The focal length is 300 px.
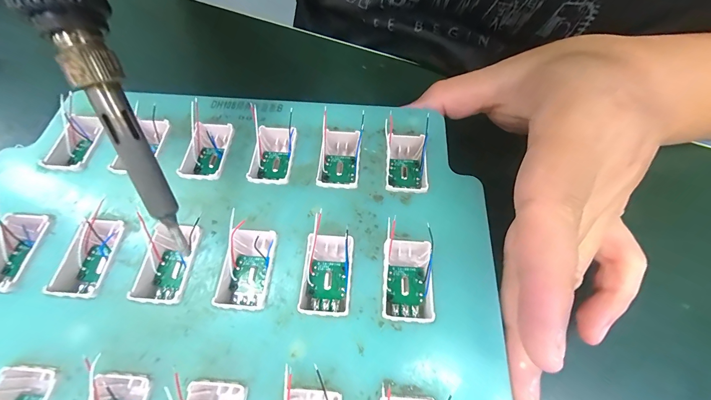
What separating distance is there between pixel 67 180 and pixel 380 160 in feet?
0.473

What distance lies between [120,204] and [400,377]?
0.450 ft

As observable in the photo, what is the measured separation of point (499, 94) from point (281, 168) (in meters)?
0.114

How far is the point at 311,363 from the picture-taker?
106mm

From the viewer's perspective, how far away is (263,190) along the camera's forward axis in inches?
5.48

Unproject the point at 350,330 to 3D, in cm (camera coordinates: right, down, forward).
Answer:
(-0.2, 4.8, 11.1)

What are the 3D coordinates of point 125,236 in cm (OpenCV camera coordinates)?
(-9.6, 1.5, 12.6)

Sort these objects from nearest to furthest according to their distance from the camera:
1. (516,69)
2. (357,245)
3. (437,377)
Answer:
(437,377)
(357,245)
(516,69)

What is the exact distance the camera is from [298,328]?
111 mm

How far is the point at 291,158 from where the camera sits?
14.5 cm

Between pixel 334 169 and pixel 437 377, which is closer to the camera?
pixel 437 377

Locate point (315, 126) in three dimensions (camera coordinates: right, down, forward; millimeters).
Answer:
(-20, -37, 155)

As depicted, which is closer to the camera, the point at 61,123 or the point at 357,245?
the point at 357,245

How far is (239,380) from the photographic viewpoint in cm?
10.4

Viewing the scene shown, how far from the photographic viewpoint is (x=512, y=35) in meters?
0.183

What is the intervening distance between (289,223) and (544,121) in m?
0.108

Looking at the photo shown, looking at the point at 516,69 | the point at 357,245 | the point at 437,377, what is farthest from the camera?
the point at 516,69

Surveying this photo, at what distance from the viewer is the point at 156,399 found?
101 millimetres

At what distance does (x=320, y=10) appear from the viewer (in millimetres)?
231

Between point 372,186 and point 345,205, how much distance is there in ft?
0.051

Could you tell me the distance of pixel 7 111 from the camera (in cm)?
19.8

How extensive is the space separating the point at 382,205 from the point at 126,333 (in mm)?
109
